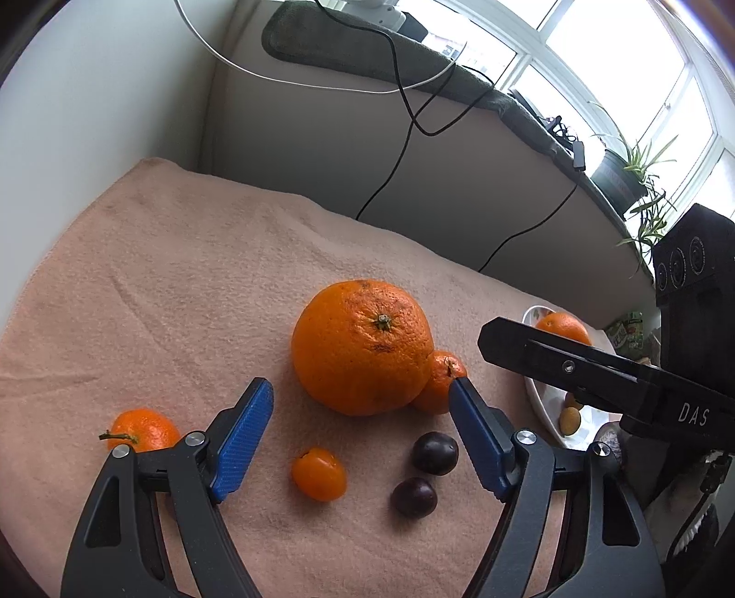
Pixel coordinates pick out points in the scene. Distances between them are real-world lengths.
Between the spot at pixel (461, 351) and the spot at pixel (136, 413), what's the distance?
Around 0.220 m.
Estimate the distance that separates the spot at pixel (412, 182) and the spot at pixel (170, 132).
Around 0.317 m.
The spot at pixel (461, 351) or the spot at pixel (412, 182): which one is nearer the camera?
The spot at pixel (461, 351).
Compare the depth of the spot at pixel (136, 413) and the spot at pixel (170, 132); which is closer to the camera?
The spot at pixel (136, 413).
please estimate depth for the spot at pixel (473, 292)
Around 0.275 m.
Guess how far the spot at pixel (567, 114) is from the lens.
Around 0.790 m.
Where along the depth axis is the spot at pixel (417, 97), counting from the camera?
Around 0.270 m.
